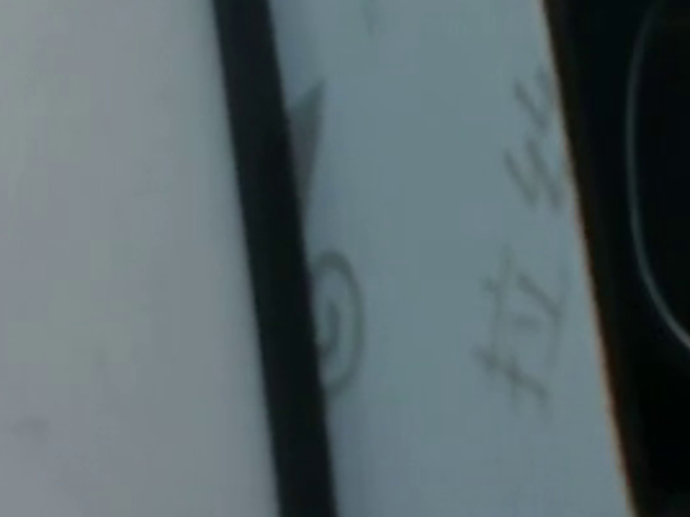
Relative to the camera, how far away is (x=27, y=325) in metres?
0.109

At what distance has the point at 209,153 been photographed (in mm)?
120

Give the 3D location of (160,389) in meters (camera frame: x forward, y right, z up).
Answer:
(0.112, -0.013, -0.009)

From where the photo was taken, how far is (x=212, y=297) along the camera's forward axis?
116 millimetres

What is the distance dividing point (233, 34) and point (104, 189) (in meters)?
0.017

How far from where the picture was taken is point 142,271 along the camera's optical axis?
4.49 inches

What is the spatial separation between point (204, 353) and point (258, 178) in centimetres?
1.4

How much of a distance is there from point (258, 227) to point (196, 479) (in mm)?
20

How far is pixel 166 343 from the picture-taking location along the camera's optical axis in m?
0.113

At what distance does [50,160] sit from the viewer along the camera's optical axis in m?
0.114

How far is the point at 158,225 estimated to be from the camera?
116 millimetres

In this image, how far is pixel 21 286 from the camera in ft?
0.361

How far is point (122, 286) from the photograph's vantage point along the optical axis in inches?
4.45

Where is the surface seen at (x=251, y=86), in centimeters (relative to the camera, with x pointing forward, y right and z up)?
(12.1, -0.7, 1.3)

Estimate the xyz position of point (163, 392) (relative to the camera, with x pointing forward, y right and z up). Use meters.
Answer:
(0.112, -0.013, -0.010)
